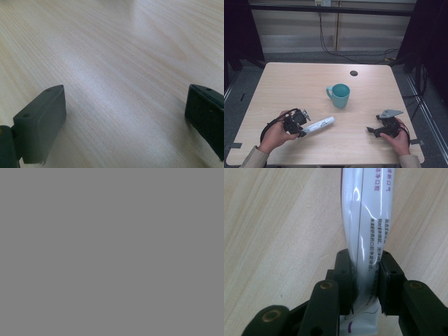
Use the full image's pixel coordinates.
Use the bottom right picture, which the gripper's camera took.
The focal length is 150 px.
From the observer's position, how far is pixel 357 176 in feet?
0.242

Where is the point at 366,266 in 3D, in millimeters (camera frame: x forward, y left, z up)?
(80, -16, -8)

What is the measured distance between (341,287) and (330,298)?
1.2cm

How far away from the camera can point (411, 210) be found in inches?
5.05

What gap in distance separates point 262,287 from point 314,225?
0.070 metres

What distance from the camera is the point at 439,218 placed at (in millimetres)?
127

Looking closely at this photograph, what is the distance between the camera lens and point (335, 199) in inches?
5.17

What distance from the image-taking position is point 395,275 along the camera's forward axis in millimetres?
71

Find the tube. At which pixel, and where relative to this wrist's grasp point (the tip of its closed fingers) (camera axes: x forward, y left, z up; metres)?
[367, 220], offset (-0.036, 0.003, 0.022)

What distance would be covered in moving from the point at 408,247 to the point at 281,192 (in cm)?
12.0

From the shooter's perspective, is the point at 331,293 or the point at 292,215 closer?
the point at 331,293

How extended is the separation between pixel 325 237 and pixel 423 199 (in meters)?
0.093

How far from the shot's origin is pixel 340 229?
0.132 m

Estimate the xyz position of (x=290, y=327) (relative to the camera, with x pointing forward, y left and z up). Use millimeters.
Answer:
(59, 17, -29)

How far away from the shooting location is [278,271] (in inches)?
5.31

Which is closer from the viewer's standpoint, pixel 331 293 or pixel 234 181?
pixel 331 293

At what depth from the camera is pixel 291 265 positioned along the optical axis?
5.29 inches

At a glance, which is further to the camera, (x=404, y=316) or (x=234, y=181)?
(x=234, y=181)
